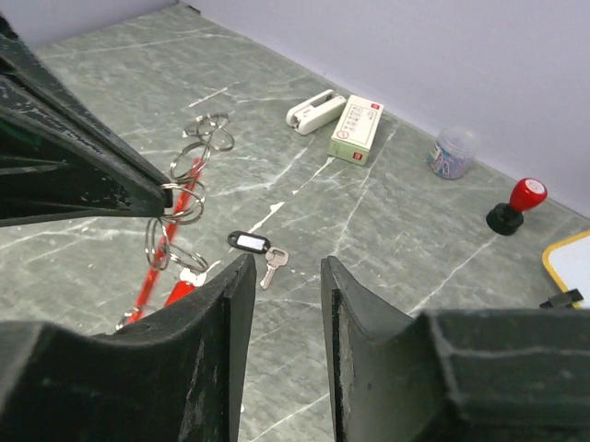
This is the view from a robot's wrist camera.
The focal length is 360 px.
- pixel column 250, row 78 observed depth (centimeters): 62
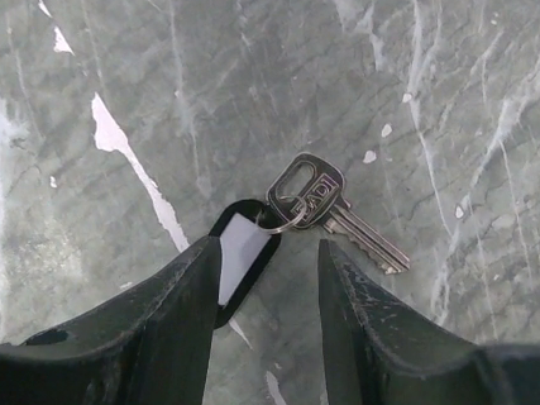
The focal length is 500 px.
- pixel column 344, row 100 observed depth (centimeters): 17
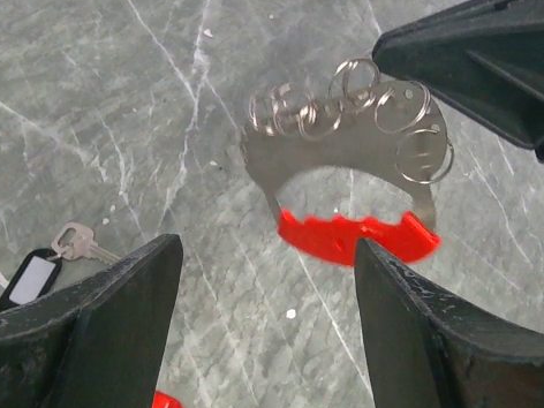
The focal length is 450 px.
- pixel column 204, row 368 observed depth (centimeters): 29
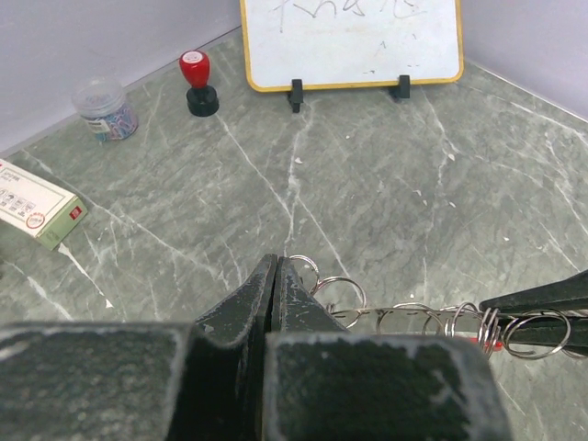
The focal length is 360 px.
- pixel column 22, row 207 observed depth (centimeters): 35
